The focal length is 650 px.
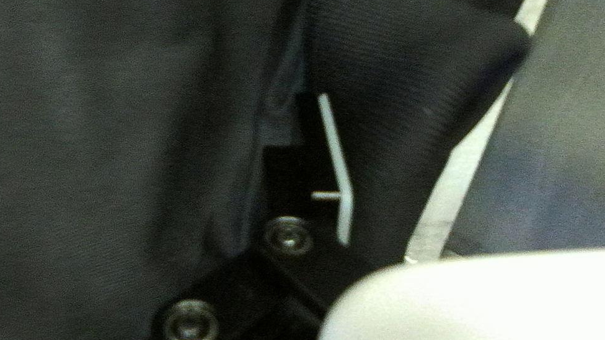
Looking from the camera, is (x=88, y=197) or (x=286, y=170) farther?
(x=88, y=197)

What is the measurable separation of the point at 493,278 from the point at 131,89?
100 mm

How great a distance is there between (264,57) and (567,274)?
0.113m

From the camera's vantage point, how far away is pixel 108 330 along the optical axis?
163mm

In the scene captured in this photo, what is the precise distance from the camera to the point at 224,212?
0.589 ft

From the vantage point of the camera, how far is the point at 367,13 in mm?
159

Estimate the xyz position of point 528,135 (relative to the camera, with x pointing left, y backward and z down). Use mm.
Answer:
(-98, -299, -16)

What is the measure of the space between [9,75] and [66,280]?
0.167ft

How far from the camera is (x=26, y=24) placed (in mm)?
133

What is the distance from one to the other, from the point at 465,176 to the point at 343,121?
0.130 m

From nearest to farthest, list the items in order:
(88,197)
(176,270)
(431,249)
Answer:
(88,197)
(176,270)
(431,249)

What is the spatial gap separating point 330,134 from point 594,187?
18.9 cm

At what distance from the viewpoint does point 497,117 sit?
29.2 centimetres

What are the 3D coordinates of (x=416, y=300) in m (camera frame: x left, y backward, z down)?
(-0.013, -0.079, 0.015)

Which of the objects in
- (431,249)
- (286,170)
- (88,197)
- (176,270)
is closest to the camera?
(286,170)

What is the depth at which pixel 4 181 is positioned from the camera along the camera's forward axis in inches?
5.54

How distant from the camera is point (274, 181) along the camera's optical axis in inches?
5.06

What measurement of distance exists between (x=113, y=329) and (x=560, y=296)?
0.117m

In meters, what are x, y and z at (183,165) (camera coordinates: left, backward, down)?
(0.031, -0.167, -0.001)

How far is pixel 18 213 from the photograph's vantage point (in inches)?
5.67

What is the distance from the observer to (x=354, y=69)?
162 mm

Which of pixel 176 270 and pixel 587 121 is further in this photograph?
pixel 587 121

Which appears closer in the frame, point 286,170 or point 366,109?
point 286,170
